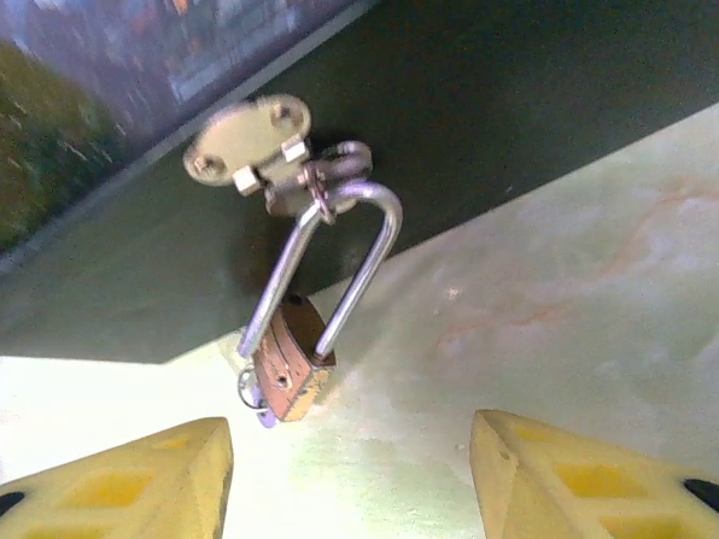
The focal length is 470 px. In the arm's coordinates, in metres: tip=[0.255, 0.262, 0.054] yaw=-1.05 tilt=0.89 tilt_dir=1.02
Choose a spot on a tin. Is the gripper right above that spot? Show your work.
Tin: at (496, 107)
Going straight down, the gripper lands at: (429, 427)
Gap right in the picture: about 0.037 m
Gap up in the picture: about 0.060 m
Picture right, in the arm's axes = (cos(yaw), sin(yaw)) = (cos(-1.05), sin(-1.05)) = (0.498, -0.867)
Picture up, in the arm's axes = (-sin(yaw), cos(yaw)) = (0.867, 0.498)
Move = gap right * picture right + gap up * picture up = 0.037 * (0.498, -0.867) + 0.060 * (0.867, 0.498) = (0.070, -0.002) m
New position = tip + move = (0.255, 0.262) + (0.070, -0.002) = (0.325, 0.260) m
Length of the move = sqrt(0.070^2 + (-0.002)^2) = 0.070 m
Lined up (within 0.02 m)? 0.070 >= 0.02, so no
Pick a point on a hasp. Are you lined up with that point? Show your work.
Hasp: at (249, 153)
Going straight down, the gripper lands at: (429, 427)
Gap right in the picture: about 0.003 m
Gap up in the picture: about 0.046 m
Picture right, in the arm's axes = (cos(yaw), sin(yaw)) = (cos(-1.05), sin(-1.05)) = (0.498, -0.867)
Picture up, in the arm's axes = (-sin(yaw), cos(yaw)) = (0.867, 0.498)
Move = gap right * picture right + gap up * picture up = 0.003 * (0.498, -0.867) + 0.046 * (0.867, 0.498) = (0.041, 0.020) m
New position = tip + move = (0.255, 0.262) + (0.041, 0.020) = (0.296, 0.282) m
Length of the move = sqrt(0.041^2 + 0.020^2) = 0.046 m
Lined up (within 0.02 m)? 0.046 >= 0.02, so no
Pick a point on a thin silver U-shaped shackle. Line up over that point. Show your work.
Thin silver U-shaped shackle: at (357, 246)
Going straight down, the gripper lands at: (429, 427)
Gap right in the picture: about -0.009 m
Gap up in the picture: about 0.048 m
Picture right, in the arm's axes = (cos(yaw), sin(yaw)) = (cos(-1.05), sin(-1.05)) = (0.498, -0.867)
Picture up, in the arm's axes = (-sin(yaw), cos(yaw)) = (0.867, 0.498)
Move = gap right * picture right + gap up * picture up = -0.009 * (0.498, -0.867) + 0.048 * (0.867, 0.498) = (0.037, 0.032) m
New position = tip + move = (0.255, 0.262) + (0.037, 0.032) = (0.292, 0.294) m
Length of the move = sqrt(0.037^2 + 0.032^2) = 0.049 m
Lined up before moving (within 0.02 m)? 0.049 >= 0.02, so no
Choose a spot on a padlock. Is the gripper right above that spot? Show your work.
Padlock: at (294, 371)
Going straight down, the gripper lands at: (429, 427)
Gap right in the picture: about -0.029 m
Gap up in the picture: about 0.016 m
Picture right, in the arm's axes = (cos(yaw), sin(yaw)) = (cos(-1.05), sin(-1.05)) = (0.498, -0.867)
Picture up, in the arm's axes = (-sin(yaw), cos(yaw)) = (0.867, 0.498)
Move = gap right * picture right + gap up * picture up = -0.029 * (0.498, -0.867) + 0.016 * (0.867, 0.498) = (-0.001, 0.033) m
New position = tip + move = (0.255, 0.262) + (-0.001, 0.033) = (0.254, 0.295) m
Length of the move = sqrt((-0.001)^2 + 0.033^2) = 0.033 m
Lined up (within 0.02 m)? 0.033 >= 0.02, so no
